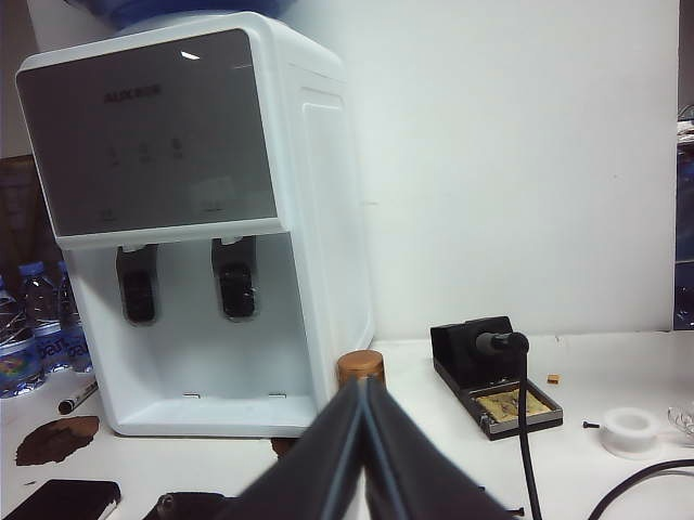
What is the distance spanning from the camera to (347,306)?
1.793 feet

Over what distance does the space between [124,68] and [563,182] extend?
1.626ft

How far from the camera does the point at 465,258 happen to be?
65.7cm

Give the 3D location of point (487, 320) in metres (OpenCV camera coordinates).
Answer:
(0.145, 0.066, 0.533)

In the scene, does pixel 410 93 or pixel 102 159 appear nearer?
pixel 102 159

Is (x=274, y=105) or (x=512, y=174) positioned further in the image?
(x=512, y=174)

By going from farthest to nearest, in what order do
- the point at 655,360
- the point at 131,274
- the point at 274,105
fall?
1. the point at 655,360
2. the point at 131,274
3. the point at 274,105

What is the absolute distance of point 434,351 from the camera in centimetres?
57.7

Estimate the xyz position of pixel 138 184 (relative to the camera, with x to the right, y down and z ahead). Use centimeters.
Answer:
(-18.7, -6.5, 43.1)

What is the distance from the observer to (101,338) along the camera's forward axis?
503 mm

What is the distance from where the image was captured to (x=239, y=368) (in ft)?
1.708

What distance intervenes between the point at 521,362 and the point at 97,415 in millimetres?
481

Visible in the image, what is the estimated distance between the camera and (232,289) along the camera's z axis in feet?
1.483

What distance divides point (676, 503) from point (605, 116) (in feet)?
1.379

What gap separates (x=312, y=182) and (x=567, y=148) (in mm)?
338

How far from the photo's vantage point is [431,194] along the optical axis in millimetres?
643

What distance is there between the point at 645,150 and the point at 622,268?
14.6cm

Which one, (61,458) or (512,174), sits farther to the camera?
(512,174)

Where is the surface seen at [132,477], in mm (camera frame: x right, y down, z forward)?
(-203, 202, 457)

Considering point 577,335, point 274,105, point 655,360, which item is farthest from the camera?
point 577,335

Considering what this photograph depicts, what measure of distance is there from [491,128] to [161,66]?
38.8 centimetres

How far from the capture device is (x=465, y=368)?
0.526 m

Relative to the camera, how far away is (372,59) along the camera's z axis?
2.009ft
